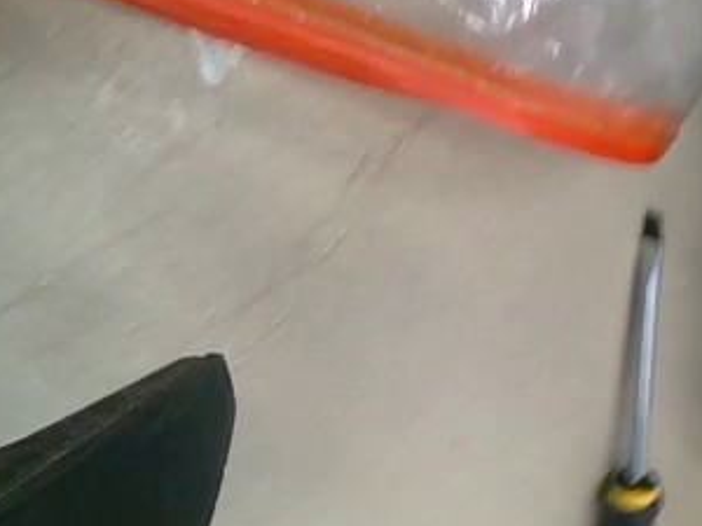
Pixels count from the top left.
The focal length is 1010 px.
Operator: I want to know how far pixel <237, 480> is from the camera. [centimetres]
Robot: 25.1
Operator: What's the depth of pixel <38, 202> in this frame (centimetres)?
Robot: 19.9
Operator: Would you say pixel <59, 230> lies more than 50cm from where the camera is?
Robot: no
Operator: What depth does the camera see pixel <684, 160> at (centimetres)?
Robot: 30.5
